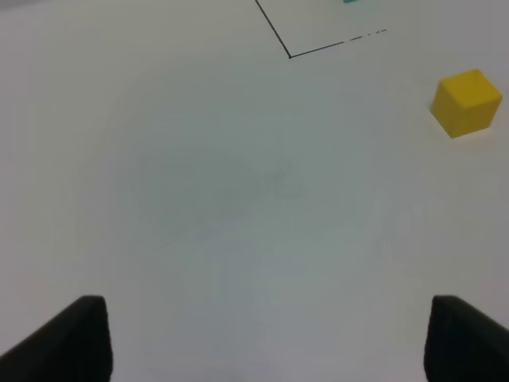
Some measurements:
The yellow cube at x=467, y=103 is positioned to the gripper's right.
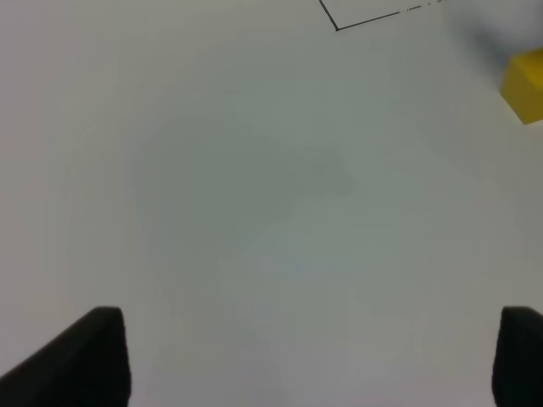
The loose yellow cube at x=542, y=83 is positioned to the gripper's right.
